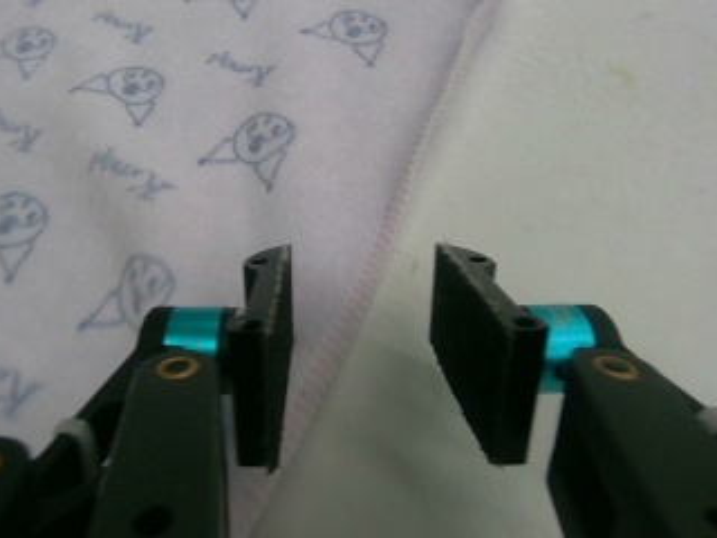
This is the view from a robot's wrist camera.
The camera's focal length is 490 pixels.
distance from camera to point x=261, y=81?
15.3 centimetres

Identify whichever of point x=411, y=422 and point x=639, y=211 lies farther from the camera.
Point x=639, y=211

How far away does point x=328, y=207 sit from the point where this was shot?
13.0 centimetres

